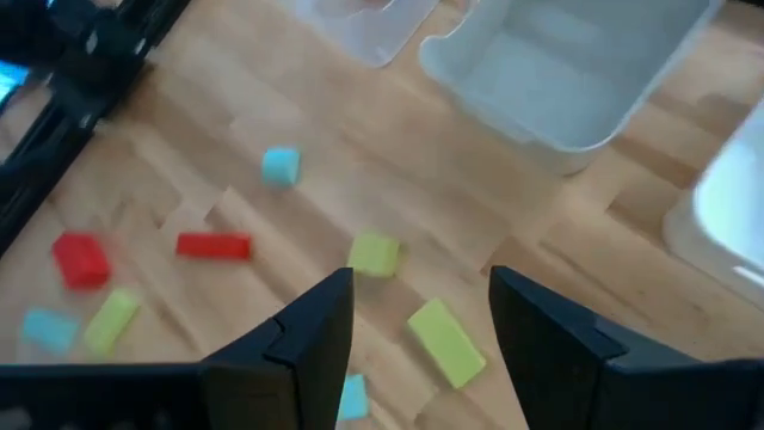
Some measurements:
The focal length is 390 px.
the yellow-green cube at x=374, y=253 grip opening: 3.9 centimetres
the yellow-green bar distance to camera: 28.7 centimetres
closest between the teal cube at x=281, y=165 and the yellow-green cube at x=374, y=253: The yellow-green cube
